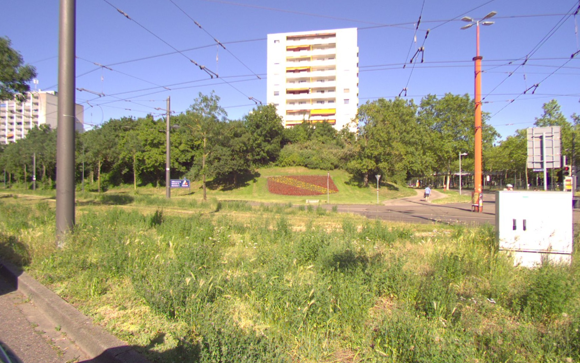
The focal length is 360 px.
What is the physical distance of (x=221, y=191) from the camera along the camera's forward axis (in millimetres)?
47274

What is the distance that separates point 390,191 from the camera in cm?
4963

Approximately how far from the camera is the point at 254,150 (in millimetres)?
47236

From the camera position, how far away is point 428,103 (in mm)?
73767

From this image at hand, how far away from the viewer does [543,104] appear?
54.8 meters

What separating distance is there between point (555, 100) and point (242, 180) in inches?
1911

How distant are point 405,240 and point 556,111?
59.4 m

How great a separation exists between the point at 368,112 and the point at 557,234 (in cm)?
4095

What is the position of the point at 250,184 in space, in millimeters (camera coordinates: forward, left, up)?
(48816, 5427, -372)

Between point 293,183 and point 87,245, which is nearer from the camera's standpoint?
point 87,245

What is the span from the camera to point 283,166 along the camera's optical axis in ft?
178

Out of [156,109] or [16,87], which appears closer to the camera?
[16,87]

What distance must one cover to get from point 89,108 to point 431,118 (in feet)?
208

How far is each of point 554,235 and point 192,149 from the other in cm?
5486

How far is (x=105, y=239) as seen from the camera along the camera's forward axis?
731 centimetres

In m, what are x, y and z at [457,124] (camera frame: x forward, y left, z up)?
(70.94, -33.27, 10.99)

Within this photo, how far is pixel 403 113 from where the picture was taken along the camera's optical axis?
7184 cm

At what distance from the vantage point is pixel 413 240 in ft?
31.1

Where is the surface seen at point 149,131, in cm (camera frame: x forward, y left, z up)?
(5403, 2145, 736)

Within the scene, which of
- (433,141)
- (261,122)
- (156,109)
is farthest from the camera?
(433,141)

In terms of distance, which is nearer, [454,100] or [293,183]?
[293,183]

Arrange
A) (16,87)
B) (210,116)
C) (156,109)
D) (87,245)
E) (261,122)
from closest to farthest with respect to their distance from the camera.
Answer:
(87,245), (16,87), (156,109), (210,116), (261,122)

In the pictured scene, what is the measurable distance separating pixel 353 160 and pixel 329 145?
718 cm
